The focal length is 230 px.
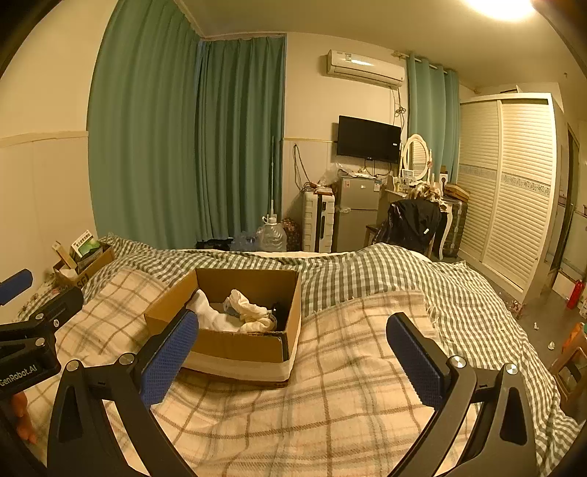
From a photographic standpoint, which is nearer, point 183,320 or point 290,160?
point 183,320

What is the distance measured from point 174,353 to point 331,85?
264.6 centimetres

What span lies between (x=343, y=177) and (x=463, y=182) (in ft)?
5.594

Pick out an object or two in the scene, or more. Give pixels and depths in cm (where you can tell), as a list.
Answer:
- green check sheet (367,272): 47.9 cm
- red extinguisher (574,294)

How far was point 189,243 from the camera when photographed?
2.145 metres

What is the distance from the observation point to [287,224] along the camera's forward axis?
2.211m

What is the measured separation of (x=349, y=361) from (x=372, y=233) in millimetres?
1584

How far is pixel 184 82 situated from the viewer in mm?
1522

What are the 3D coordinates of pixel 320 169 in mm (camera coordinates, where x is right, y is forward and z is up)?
(284, 2298, 817)

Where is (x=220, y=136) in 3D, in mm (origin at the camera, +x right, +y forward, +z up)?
(-782, 2137, 1180)

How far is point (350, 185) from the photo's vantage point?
2.008m

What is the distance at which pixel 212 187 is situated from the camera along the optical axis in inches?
91.47

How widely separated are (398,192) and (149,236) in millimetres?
2288

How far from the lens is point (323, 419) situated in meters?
0.185

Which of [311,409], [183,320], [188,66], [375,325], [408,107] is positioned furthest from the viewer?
[408,107]

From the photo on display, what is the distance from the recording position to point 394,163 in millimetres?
2264

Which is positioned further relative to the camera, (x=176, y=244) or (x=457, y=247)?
(x=457, y=247)

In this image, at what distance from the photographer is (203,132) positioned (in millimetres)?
2060
